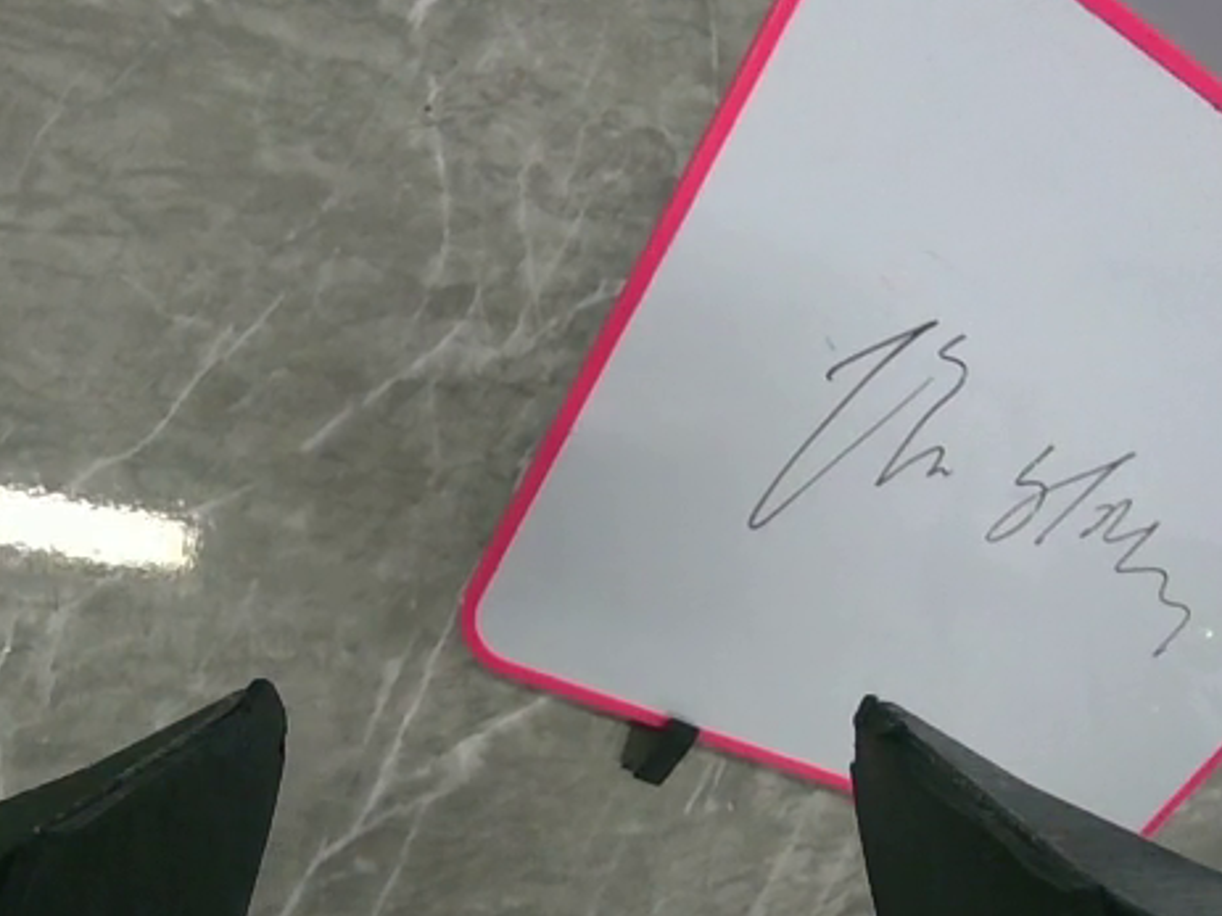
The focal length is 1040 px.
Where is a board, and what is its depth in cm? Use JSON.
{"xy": [1012, 402], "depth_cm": 35.5}
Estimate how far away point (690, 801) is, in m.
0.439
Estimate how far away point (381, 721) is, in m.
0.387
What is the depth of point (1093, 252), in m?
0.332
